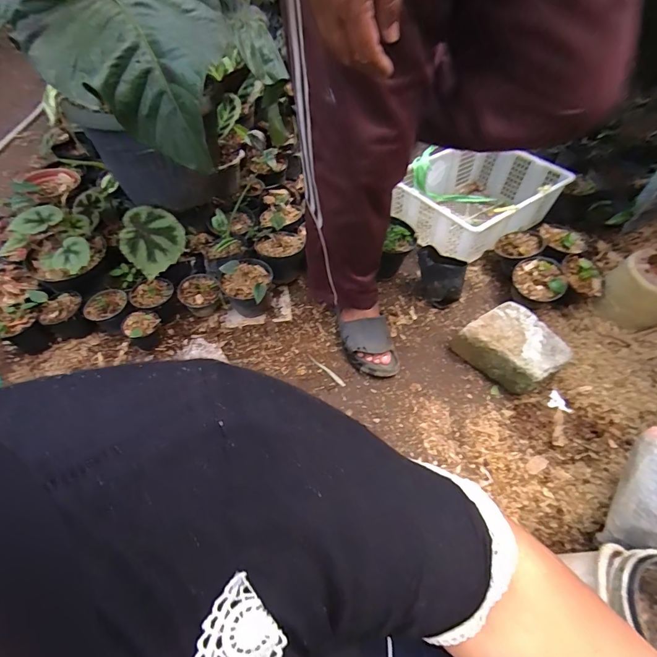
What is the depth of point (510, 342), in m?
0.88
